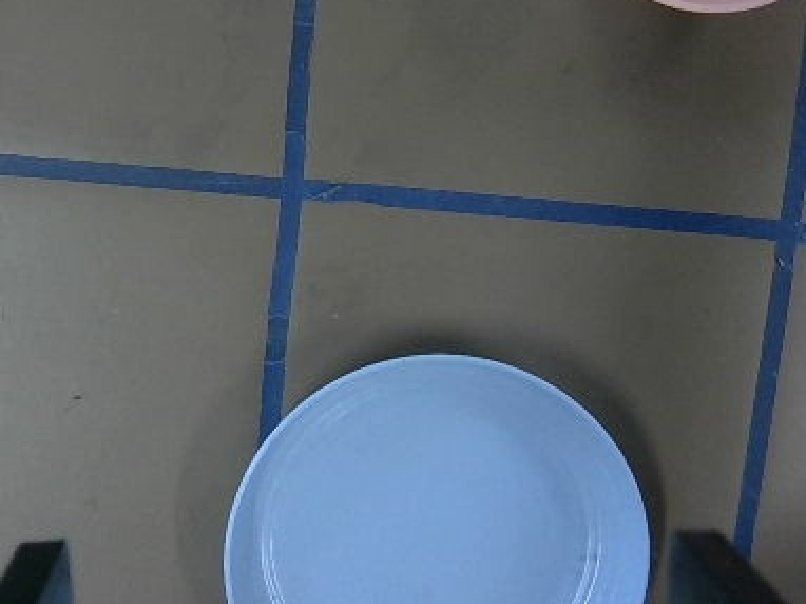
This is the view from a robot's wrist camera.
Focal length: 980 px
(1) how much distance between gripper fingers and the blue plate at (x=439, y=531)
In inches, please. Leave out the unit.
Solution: 13.5
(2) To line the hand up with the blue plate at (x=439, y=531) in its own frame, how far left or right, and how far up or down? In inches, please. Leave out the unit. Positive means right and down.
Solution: (2.4, 5.4)
